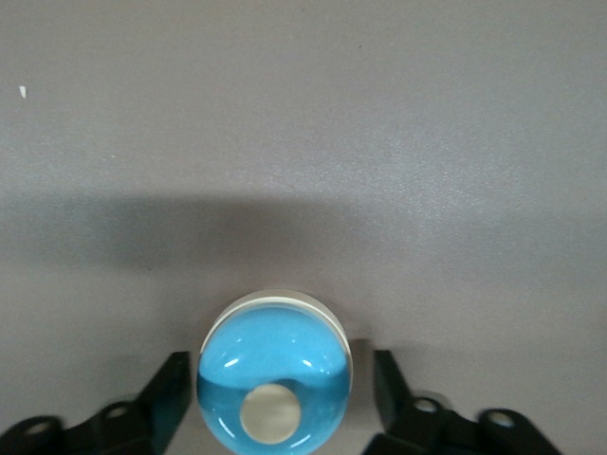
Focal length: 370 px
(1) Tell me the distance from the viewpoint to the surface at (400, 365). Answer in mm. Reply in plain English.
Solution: 159 mm, roughly.
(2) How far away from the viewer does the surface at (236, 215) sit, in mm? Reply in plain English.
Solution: About 155 mm from the camera.
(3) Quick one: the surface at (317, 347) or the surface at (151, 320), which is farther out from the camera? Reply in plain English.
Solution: That's the surface at (151, 320).
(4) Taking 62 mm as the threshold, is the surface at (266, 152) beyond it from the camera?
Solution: Yes.
